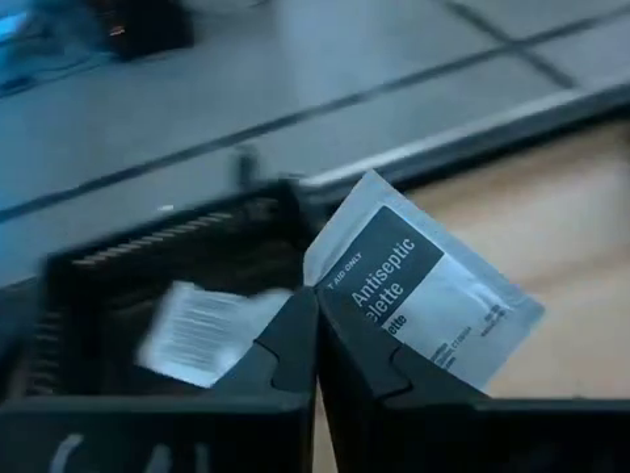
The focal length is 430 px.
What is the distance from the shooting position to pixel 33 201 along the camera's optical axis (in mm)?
1620

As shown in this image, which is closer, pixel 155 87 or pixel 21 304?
pixel 21 304

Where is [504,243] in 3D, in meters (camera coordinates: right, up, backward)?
(0.114, -0.004, -0.266)

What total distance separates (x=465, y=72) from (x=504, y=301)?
1.795m

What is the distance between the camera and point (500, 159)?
309 millimetres

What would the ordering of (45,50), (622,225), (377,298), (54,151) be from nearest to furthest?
1. (377,298)
2. (622,225)
3. (54,151)
4. (45,50)

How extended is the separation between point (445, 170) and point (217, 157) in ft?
4.621

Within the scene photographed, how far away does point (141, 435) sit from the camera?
0.110 ft

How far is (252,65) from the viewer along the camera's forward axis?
2013 mm

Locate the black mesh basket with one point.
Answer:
(82, 283)

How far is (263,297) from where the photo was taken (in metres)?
0.255

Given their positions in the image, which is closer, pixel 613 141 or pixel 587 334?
pixel 587 334

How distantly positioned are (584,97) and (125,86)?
2.221m

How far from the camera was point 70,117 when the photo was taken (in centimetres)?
198.7

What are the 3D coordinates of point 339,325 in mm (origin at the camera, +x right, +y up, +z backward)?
(5, -17, -84)

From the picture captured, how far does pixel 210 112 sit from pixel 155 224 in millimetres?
1679

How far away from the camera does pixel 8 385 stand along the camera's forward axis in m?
0.219

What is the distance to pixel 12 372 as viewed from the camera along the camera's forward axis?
22.3 cm

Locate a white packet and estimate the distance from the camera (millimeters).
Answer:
(416,296), 107 millimeters
